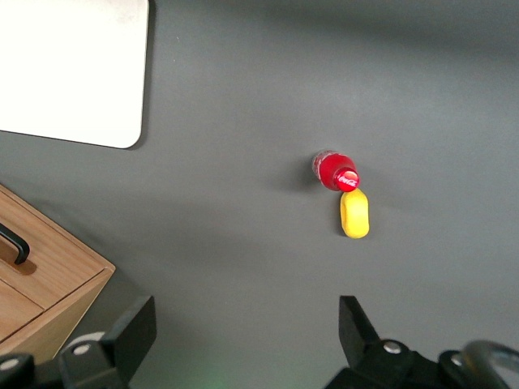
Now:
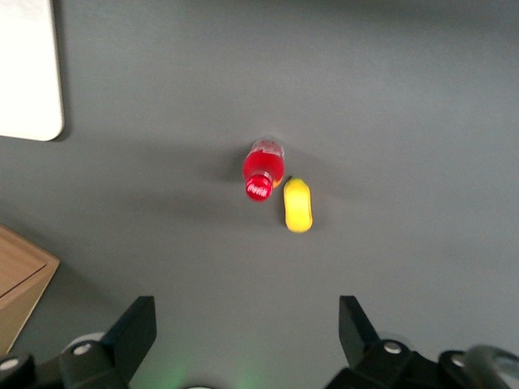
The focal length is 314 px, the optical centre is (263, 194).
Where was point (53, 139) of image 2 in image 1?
[128, 147]
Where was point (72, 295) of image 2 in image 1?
[123, 302]
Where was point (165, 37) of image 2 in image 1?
[242, 60]
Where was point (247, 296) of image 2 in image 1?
[299, 306]
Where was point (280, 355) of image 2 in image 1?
[328, 371]
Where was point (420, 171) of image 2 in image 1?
[467, 183]
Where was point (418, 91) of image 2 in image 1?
[464, 111]
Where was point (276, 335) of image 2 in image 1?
[324, 348]
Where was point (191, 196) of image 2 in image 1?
[252, 204]
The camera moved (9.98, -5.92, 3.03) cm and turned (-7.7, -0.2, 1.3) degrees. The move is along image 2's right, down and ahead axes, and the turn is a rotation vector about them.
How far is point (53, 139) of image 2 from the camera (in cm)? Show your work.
Same point in image 1: (128, 147)
Lens distortion: small
With the camera's turn undone = (128, 147) rotated by (7.7, 0.2, -1.3) degrees = (124, 106)
Shift in x = 124 - 53 = 71 px
Pixels from centre = 124 - 263 = -139 px
Depth = (focal length * move right - pixels from centre * move ahead) / shift = (314 * 9.98 - (-139) * 3.03) / 71 = (3133.72 - (-421.17)) / 71 = 3554.89 / 71 = 50.1 cm
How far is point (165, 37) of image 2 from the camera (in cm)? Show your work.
Same point in image 1: (242, 60)
Lens distortion: small
With the camera's turn undone = (242, 60) rotated by (7.7, 0.2, -1.3) degrees = (238, 7)
Shift in x = 238 - 165 = 73 px
Pixels from centre = 238 - 263 = -25 px
Depth = (focal length * move right - pixels from centre * move ahead) / shift = (314 * 9.98 - (-25) * 3.03) / 73 = (3133.72 - (-75.75)) / 73 = 3209.47 / 73 = 44.0 cm
